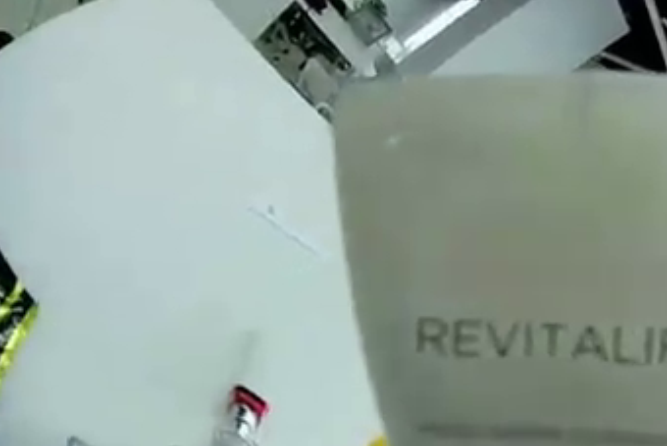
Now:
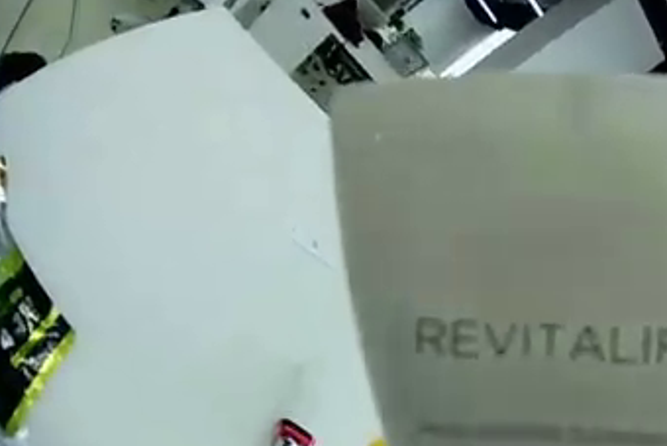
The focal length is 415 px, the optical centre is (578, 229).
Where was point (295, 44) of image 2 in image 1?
[259, 11]
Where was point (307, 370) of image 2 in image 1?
[262, 337]
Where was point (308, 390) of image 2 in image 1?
[260, 354]
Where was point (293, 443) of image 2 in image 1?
[247, 410]
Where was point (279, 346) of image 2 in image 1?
[235, 314]
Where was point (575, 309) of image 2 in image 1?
moved
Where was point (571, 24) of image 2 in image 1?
out of view
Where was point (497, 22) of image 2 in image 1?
out of view
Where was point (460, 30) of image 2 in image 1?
out of view
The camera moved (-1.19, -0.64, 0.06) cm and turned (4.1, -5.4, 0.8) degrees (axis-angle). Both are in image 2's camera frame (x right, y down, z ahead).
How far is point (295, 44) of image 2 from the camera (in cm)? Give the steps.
Same point in image 1: (259, 11)
Lens distortion: too large to triangulate
Depth by eye ≈ 167.1 cm
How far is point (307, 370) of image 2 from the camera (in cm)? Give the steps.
Same point in image 1: (262, 337)
Lens distortion: too large to triangulate
Depth by eye ≈ 36.0 cm
